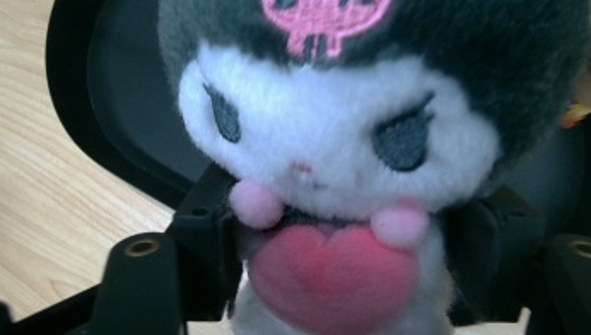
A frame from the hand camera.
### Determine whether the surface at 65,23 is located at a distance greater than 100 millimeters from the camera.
yes

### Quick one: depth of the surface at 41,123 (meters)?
about 0.257 meters

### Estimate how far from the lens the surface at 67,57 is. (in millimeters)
about 228 millimeters

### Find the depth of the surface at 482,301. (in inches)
about 2.9 inches

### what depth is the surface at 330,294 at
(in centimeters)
about 6.8 centimeters

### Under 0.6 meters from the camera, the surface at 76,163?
yes

